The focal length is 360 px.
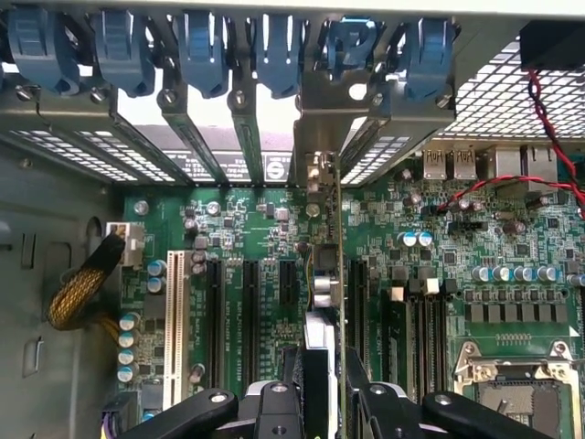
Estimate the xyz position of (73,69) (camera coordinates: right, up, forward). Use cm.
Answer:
(-6.0, 4.2, 9.8)

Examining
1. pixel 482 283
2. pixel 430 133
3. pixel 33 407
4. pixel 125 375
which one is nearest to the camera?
pixel 430 133

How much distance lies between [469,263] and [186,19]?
0.20 metres

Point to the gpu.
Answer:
[337,237]

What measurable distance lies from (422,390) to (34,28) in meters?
0.23

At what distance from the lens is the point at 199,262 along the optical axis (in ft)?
0.67

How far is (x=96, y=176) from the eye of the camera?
0.604 ft

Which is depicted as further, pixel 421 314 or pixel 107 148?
pixel 421 314

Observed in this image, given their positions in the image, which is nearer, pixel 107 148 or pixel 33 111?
pixel 33 111

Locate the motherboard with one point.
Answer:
(247,220)

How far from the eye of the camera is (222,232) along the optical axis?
212 millimetres

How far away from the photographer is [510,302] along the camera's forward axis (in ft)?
0.71

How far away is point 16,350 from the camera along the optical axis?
135 millimetres

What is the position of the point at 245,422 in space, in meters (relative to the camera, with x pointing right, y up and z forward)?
(-0.012, -0.050, 0.090)

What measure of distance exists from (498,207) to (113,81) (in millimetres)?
218

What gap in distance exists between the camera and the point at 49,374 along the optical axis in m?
0.15

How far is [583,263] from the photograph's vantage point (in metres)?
0.22

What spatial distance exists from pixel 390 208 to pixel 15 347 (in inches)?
7.59

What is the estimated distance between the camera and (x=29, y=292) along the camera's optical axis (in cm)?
14.2
